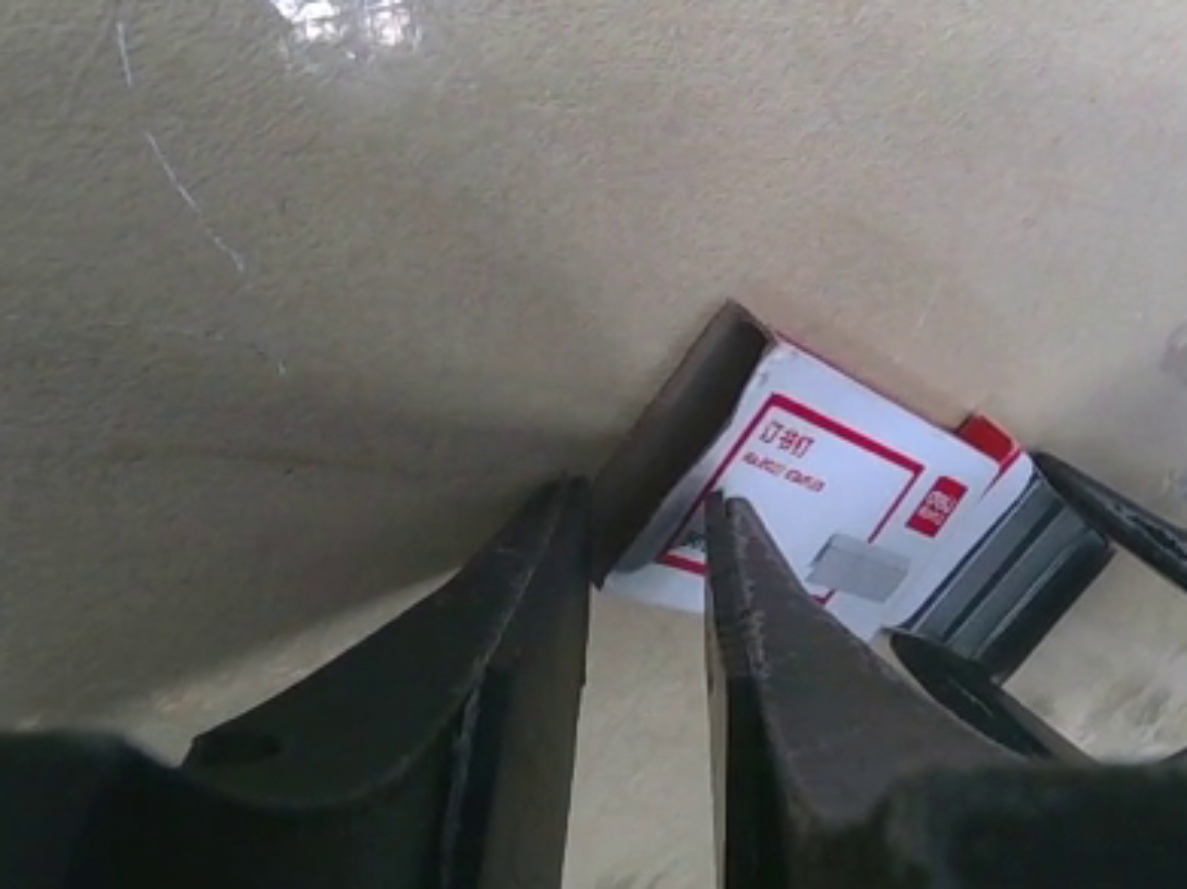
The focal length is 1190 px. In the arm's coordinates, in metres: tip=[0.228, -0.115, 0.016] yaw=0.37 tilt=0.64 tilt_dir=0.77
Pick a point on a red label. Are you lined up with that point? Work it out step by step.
Red label: at (945, 496)
Going straight down, the gripper lands at: (629, 492)
Offset right in the image: about 0.057 m
Offset up in the image: about -0.027 m
Image right, in the arm's axes = (cos(yaw), sin(yaw)) = (cos(0.37), sin(0.37)) = (0.932, 0.362)
Image up, in the arm's axes = (-sin(yaw), cos(yaw)) = (-0.362, 0.932)
Move = offset right * image right + offset up * image up = 0.057 * (0.932, 0.362) + (-0.027) * (-0.362, 0.932) = (0.063, -0.005) m
New position = tip + move = (0.228, -0.115) + (0.063, -0.005) = (0.291, -0.120) m
Distance to move = sqrt(0.063^2 + (-0.005)^2) = 0.063 m
Lined up (within 0.02 m)? 0.063 >= 0.02, so no
